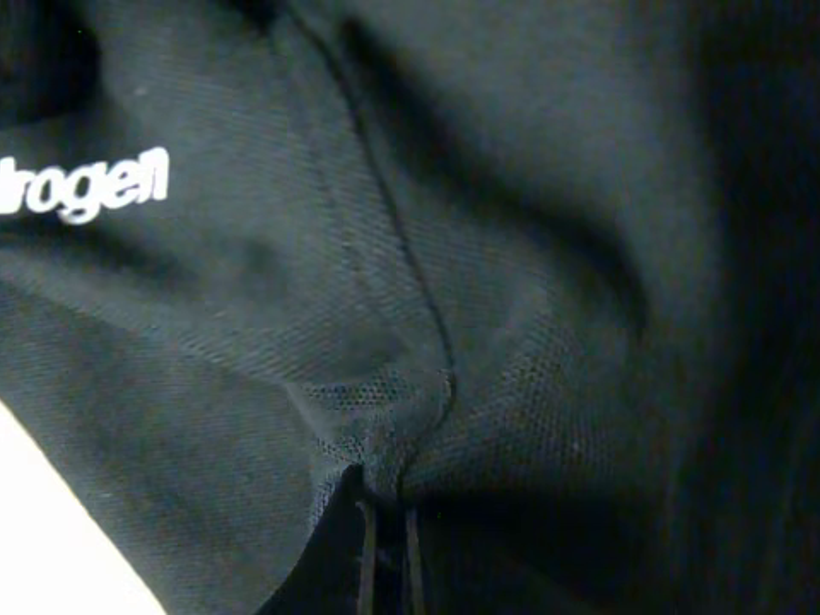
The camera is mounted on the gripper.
how far till the fingertips are even with the black garment near x=492, y=253 1.3 centimeters
I'm aiming for the black garment near x=492, y=253: left or right from here? right
Is it an upward or downward move in the gripper's image to point at the black garment near x=492, y=253? up
